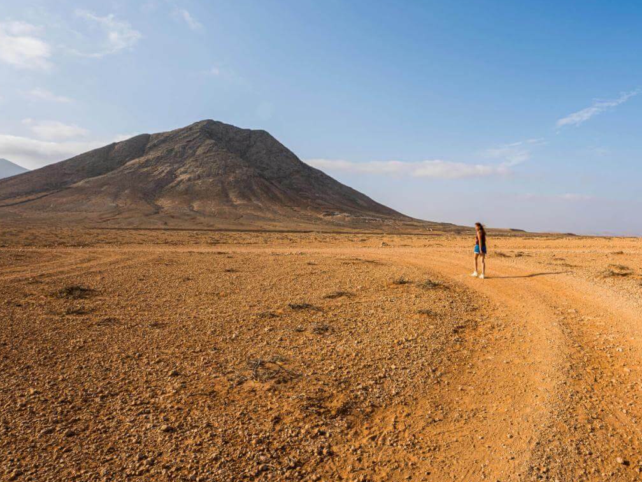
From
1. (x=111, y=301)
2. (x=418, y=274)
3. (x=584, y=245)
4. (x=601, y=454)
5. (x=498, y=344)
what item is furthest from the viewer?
(x=584, y=245)

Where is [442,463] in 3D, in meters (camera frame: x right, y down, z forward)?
(1.44, 2.61, 4.45)

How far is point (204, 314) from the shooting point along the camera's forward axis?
10522mm

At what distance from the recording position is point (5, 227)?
50.7m

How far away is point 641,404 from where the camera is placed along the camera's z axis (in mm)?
5407

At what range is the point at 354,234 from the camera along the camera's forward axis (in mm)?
61775

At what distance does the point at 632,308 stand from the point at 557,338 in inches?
149

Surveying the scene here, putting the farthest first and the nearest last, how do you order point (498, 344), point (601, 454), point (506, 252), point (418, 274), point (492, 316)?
point (506, 252)
point (418, 274)
point (492, 316)
point (498, 344)
point (601, 454)

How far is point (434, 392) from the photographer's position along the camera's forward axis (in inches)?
240

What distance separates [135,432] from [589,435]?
582cm

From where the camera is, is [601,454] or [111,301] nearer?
[601,454]

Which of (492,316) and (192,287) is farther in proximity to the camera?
(192,287)

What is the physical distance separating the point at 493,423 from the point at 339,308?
242 inches

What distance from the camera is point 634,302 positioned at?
10.5 metres

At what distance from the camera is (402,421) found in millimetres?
5316

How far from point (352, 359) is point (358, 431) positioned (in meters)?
2.25

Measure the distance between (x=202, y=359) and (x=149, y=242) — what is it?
31684 mm

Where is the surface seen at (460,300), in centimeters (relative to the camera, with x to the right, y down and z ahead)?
(436, 186, 1171)

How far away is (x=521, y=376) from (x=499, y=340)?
1808 millimetres

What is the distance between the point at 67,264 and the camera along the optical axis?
19.9 metres

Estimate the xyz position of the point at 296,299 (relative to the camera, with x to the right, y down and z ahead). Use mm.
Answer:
(-732, 1851, 12197)

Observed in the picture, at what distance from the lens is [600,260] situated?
66.2ft

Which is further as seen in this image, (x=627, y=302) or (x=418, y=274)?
(x=418, y=274)
